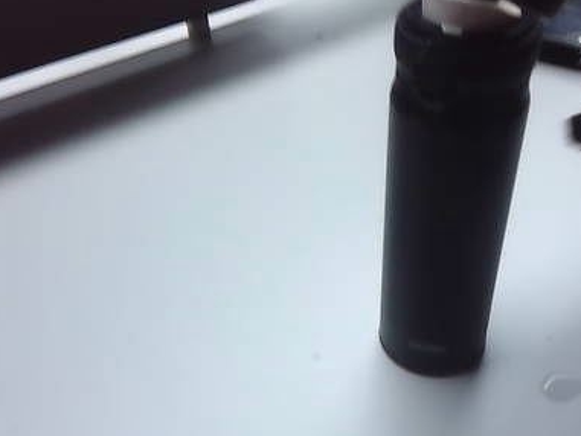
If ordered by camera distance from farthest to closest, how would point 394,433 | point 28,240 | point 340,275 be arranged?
point 28,240
point 340,275
point 394,433

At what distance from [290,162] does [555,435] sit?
1.021ft

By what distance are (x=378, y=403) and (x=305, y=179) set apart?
22.8 centimetres

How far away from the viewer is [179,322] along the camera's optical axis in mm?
438

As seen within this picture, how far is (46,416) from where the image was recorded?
387 mm

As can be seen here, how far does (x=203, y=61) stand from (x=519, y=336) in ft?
1.496

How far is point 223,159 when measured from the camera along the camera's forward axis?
0.586 metres

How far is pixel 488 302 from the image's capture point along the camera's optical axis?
37.0cm

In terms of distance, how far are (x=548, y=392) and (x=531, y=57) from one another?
196mm

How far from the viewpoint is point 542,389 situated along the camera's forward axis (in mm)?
376

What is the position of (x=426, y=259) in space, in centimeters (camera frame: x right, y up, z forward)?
(6.9, -2.1, 34.7)

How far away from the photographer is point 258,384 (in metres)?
0.394

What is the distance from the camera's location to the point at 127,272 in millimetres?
478

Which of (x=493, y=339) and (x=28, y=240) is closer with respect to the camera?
(x=493, y=339)

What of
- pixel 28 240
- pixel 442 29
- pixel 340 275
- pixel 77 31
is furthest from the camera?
pixel 77 31

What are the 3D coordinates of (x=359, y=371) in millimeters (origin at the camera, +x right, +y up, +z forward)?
(39, -89, 396)

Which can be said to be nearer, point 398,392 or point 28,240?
point 398,392

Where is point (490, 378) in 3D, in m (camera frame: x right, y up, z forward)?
(0.115, -0.093, 0.384)

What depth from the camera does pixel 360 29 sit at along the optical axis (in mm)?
785

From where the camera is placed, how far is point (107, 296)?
46.1 centimetres

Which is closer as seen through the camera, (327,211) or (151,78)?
(327,211)

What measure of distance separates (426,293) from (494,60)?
133 mm

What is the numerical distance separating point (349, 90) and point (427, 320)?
0.353m
